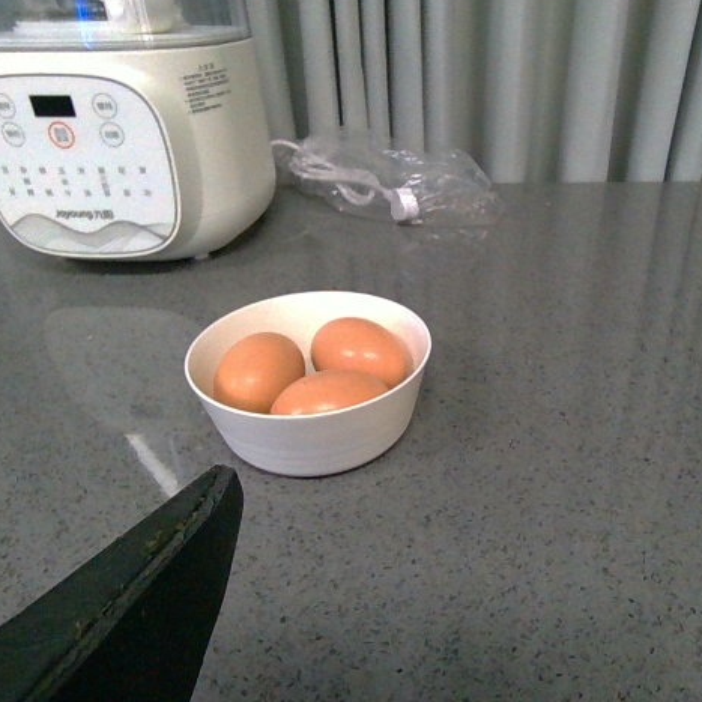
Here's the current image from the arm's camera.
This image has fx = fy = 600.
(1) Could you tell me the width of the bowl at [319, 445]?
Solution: Approximately 10.4 cm
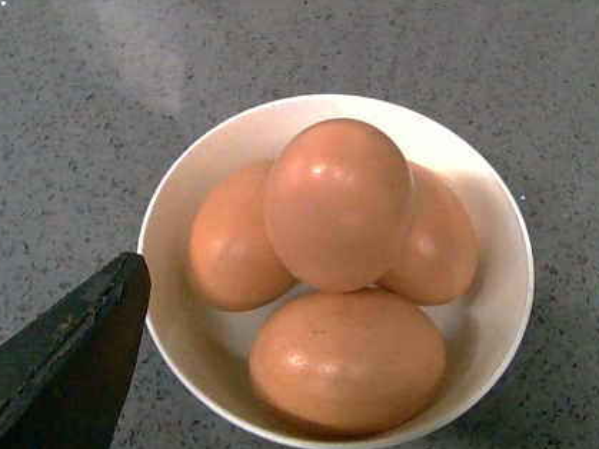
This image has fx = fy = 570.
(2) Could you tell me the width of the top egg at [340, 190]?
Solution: Approximately 3.9 cm
